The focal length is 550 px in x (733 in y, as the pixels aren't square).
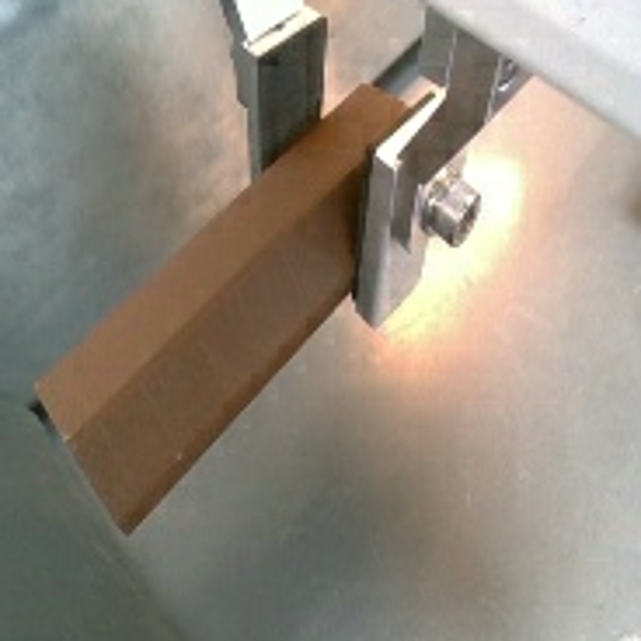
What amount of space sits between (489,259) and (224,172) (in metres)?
0.109

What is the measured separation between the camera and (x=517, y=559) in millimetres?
161

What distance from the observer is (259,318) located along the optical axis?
0.131 m

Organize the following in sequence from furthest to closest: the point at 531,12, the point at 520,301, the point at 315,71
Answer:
the point at 520,301
the point at 315,71
the point at 531,12

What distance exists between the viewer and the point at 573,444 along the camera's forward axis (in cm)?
17.9

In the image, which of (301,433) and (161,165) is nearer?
(301,433)

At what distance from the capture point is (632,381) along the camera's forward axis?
18.9 centimetres

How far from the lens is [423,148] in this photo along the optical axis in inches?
4.83

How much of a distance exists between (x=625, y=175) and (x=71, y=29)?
22.8 cm

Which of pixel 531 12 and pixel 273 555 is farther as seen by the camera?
pixel 273 555

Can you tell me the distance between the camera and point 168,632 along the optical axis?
0.473 feet

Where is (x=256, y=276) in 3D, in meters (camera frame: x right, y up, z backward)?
(-0.015, 0.008, -0.128)

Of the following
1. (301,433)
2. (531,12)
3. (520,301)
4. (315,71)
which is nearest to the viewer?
(531,12)

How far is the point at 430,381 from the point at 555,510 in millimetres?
50

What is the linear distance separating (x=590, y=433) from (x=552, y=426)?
1.2cm

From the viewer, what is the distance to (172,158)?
21.2 cm

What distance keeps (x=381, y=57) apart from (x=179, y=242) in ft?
0.409

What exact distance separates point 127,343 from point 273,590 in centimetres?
7.5

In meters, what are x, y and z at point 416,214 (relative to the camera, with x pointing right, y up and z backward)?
(0.022, 0.019, -0.129)

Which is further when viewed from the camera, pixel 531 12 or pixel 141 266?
pixel 141 266

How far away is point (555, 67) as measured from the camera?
70 mm

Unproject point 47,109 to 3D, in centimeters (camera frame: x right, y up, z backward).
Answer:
(-9.7, 5.6, -19.1)

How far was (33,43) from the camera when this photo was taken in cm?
19.0
